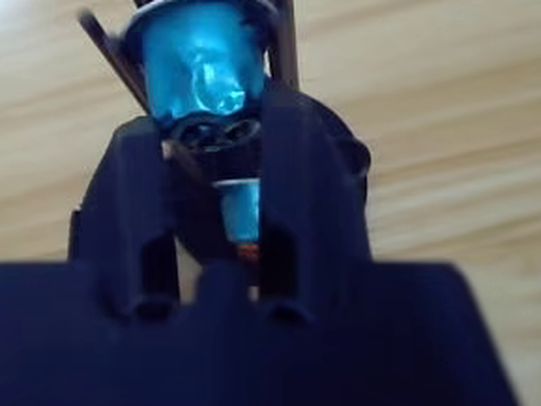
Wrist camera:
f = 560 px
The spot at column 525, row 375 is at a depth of 28.2 centimetres.
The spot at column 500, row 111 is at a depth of 31.1 centimetres.
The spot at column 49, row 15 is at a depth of 34.7 centimetres.
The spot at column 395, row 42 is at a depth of 32.5 centimetres.
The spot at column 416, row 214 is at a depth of 30.2 centimetres.
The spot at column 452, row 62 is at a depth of 32.0 centimetres.
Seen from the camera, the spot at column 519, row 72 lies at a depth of 31.6 centimetres.
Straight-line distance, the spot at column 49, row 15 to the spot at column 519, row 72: 29.1 centimetres.
